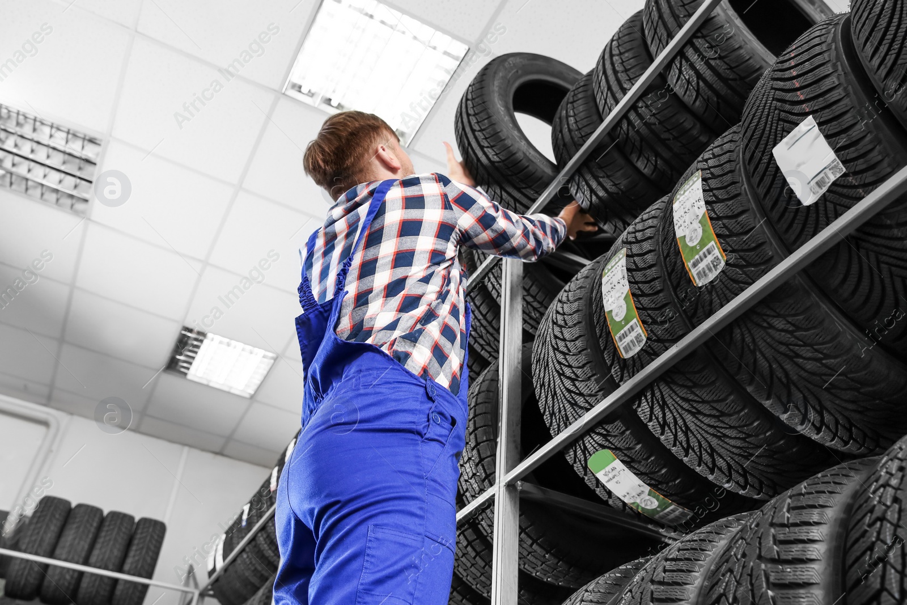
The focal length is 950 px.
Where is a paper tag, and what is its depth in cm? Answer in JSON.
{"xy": [696, 233], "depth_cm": 175.3}
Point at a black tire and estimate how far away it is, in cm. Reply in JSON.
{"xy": [701, 381], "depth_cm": 175.6}
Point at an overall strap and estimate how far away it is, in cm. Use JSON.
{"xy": [347, 263], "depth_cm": 196.0}
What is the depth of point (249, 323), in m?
5.58
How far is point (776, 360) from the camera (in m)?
1.65
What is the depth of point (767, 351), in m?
1.66
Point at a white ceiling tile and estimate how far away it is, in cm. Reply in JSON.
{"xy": [204, 125], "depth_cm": 424.2}
